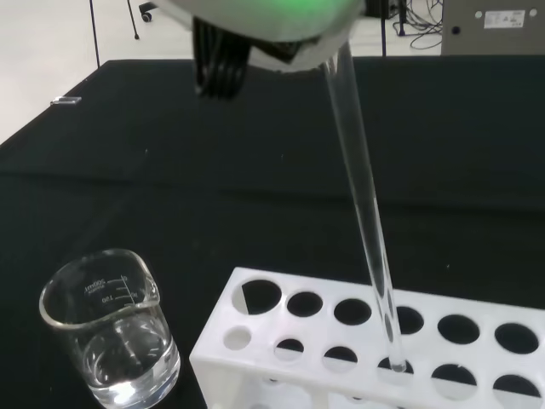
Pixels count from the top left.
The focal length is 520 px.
Checking: how far is point [11, 108] from my camera right now?
Answer:
110.7 inches
I need to know: is point [216, 226] over 50 inches from the camera? Yes or no?
Answer:
no
Point [3, 193] vs point [8, 267]: how much deeper into the scene is the first?
Answer:
4.3 inches
